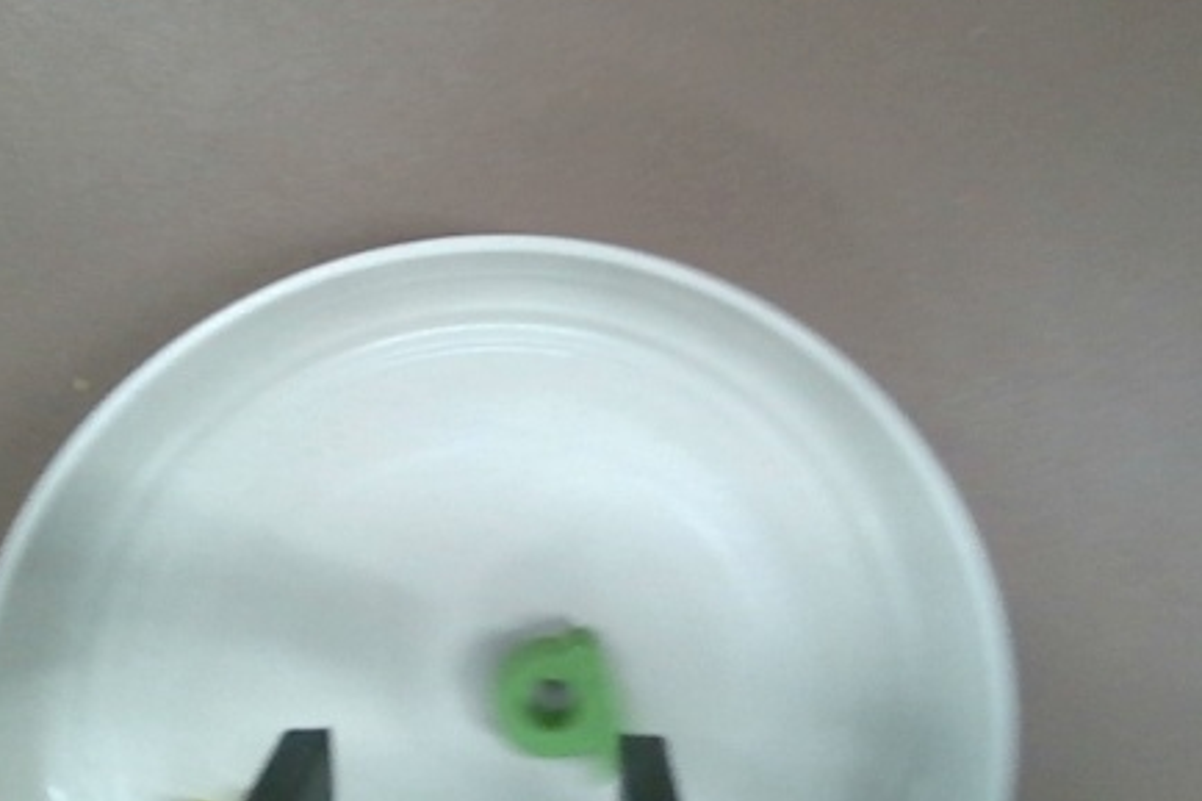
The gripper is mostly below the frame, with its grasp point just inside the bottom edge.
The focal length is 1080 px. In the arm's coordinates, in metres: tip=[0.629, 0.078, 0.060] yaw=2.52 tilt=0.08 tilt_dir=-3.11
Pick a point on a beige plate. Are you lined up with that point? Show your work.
Beige plate: pixel (765, 458)
Going straight down, the gripper lands at: (476, 680)
Error right in the image: about 0.058 m
Error up in the image: about 0.045 m
Image right, in the arm's axes = (cos(yaw), sin(yaw)) = (cos(2.52), sin(2.52)) = (-0.813, 0.582)
Image up, in the arm's axes = (-sin(yaw), cos(yaw)) = (-0.582, -0.813)
Move = error right * image right + error up * image up = 0.058 * (-0.813, 0.582) + 0.045 * (-0.582, -0.813) = (-0.073, -0.003) m
Goal = tip + move = (0.629, 0.078) + (-0.073, -0.003) = (0.556, 0.075) m
Length of the move = sqrt((-0.073)^2 + (-0.003)^2) = 0.073 m
Lined up (within 0.02 m)? 0.073 >= 0.02, so no
